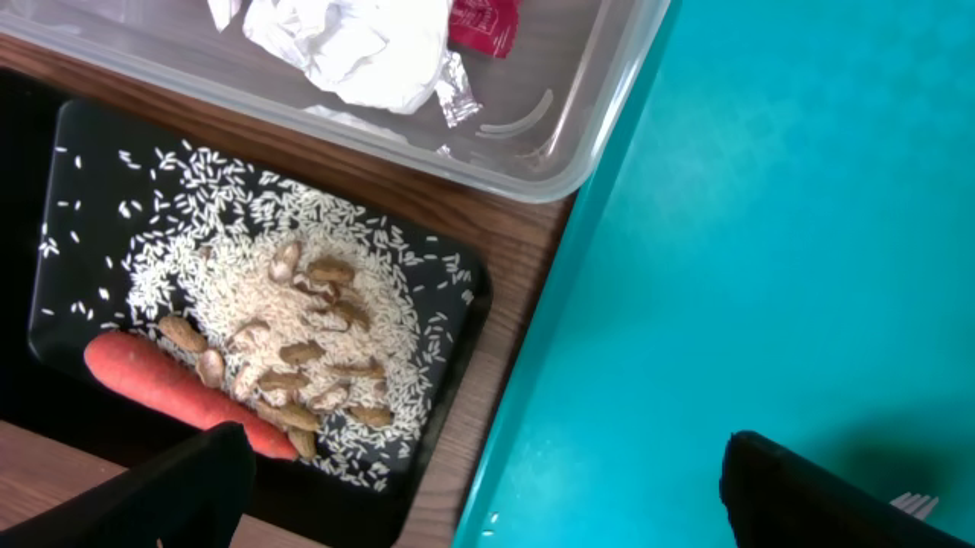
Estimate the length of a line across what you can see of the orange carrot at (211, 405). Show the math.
Real span ≈ 12.9 cm
Edges: (88, 344), (292, 446)
Span in pixels = √((292 − 88)² + (446 − 344)²) = 228 px
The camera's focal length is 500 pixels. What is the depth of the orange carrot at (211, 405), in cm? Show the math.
Distance from the camera = focal length × real span / span in pixels = 500 × 12.9 / 228 = 28.3 cm
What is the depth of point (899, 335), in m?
0.256
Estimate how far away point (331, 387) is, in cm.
28.7
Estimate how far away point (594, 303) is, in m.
0.268
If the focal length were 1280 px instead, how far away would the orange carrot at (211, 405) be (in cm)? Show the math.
Distance from the camera = focal length × real span / span in pixels = 1280 × 12.9 / 228 = 72.4 cm
